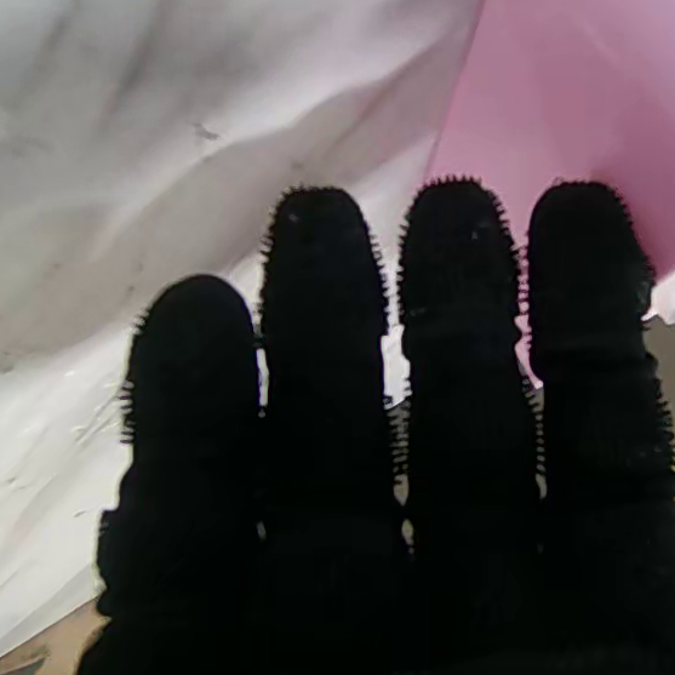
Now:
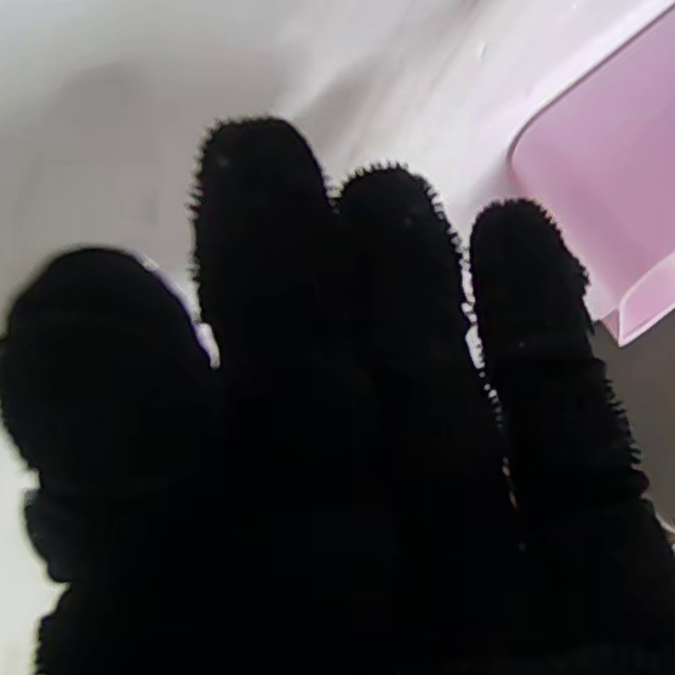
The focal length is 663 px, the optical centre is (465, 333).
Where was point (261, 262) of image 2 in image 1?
moved
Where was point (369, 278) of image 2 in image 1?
moved
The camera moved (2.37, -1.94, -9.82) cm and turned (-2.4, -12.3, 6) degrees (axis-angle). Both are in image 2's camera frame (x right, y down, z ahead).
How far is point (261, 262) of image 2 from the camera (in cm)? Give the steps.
Match in image 1: it moved, so can't triangulate
Estimated depth ≈ 9.5 cm
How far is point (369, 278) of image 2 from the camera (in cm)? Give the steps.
Match in image 1: it moved, so can't triangulate
Estimated depth ≈ 10.3 cm
